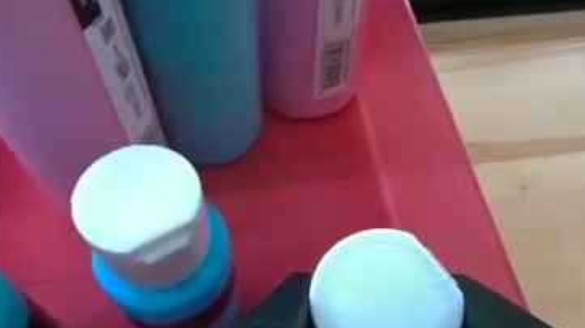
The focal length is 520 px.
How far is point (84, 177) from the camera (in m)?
0.106
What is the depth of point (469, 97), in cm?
26.1
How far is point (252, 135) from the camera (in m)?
0.227
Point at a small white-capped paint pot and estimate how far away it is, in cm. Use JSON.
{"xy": [150, 225], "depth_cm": 10.2}
